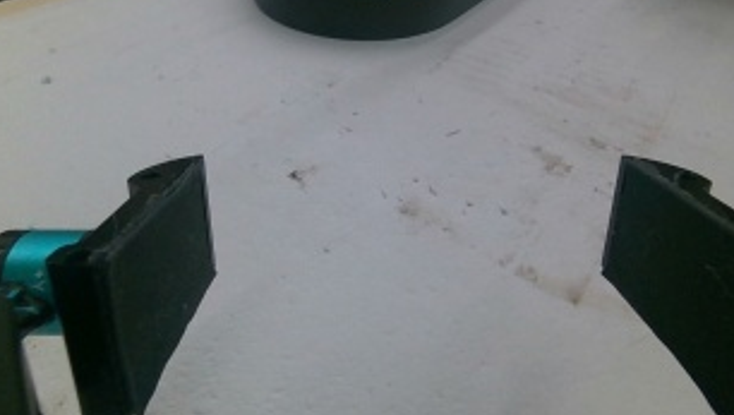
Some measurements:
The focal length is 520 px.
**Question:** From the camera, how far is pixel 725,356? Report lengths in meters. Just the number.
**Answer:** 0.076

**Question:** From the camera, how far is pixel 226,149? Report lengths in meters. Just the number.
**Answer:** 0.235

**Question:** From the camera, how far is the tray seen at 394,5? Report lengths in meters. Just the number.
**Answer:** 0.305

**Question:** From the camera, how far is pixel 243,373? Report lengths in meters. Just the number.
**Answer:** 0.159

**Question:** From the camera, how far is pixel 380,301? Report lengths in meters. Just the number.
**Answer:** 0.180

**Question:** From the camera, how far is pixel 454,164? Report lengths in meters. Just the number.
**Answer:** 0.235

